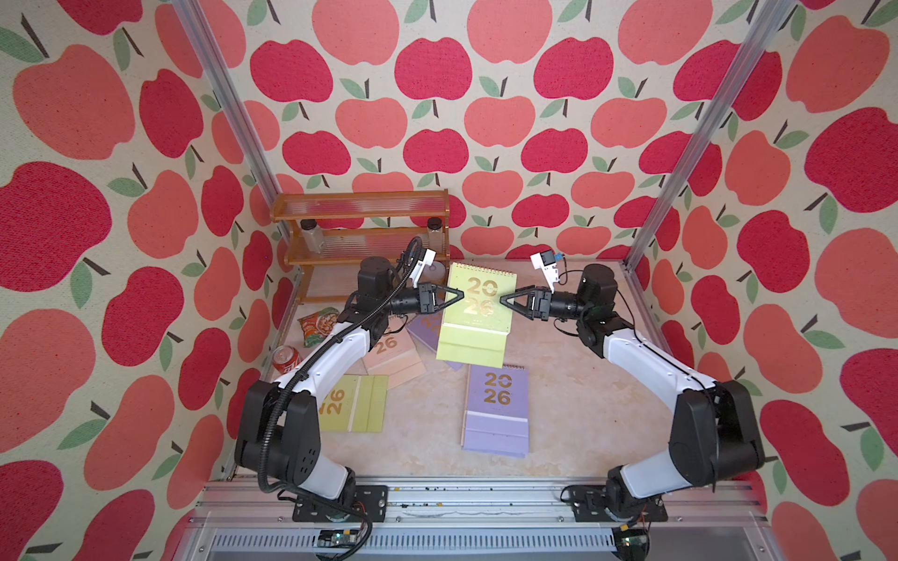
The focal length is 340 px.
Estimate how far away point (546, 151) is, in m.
0.972
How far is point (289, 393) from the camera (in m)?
0.463
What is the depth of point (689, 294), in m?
0.962
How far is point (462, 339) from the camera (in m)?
0.743
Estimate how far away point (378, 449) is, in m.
0.834
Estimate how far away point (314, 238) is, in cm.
99.5
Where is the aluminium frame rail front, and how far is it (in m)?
(515, 522), 0.744 m
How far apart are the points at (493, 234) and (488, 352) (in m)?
0.555
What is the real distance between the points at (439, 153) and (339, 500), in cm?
87.2
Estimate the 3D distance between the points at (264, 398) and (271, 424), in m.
0.042
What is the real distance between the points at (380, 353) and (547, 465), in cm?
52.3
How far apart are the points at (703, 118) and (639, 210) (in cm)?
29.1
